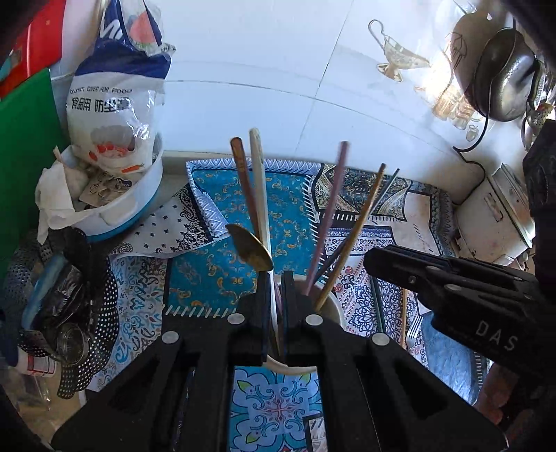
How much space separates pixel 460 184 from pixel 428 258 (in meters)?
0.549

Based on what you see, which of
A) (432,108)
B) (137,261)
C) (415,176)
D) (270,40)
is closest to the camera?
(270,40)

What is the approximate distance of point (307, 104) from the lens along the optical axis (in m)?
0.284

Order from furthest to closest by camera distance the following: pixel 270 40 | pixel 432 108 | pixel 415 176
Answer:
pixel 415 176
pixel 432 108
pixel 270 40

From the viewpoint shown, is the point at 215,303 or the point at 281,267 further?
the point at 281,267

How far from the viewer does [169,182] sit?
32.4cm

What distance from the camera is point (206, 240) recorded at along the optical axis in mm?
293

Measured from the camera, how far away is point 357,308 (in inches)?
11.34

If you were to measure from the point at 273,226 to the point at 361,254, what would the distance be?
0.161 meters

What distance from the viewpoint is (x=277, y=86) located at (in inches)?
10.14

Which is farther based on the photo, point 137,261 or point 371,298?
point 371,298

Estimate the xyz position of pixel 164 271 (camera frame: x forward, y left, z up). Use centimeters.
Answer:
(25.0, 15.2, -6.3)

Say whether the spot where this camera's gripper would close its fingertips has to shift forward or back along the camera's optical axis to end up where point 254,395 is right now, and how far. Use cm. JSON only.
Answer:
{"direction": "forward", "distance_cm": 5.7}

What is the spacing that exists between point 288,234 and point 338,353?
0.906 feet

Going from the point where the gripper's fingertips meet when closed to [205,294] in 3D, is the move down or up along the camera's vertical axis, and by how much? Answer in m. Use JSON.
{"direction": "down", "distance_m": 0.054}

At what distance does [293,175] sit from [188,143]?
193 mm

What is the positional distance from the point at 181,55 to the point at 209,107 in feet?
0.314

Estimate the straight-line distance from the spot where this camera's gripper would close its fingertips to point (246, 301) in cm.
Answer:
4.1

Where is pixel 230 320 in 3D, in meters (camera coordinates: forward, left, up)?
(0.077, 0.019, -0.038)

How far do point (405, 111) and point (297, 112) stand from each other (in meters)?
0.194

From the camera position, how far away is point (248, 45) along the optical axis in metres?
0.202

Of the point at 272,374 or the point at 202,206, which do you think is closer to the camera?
the point at 272,374

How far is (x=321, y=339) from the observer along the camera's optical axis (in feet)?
0.223

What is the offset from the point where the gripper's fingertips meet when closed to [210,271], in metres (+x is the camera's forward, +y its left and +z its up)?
(0.139, 0.090, -0.028)

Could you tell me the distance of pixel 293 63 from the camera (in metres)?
0.229

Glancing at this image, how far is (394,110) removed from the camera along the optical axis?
28.7 cm

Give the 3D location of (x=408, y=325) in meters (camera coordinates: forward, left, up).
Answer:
(0.283, -0.221, -0.172)
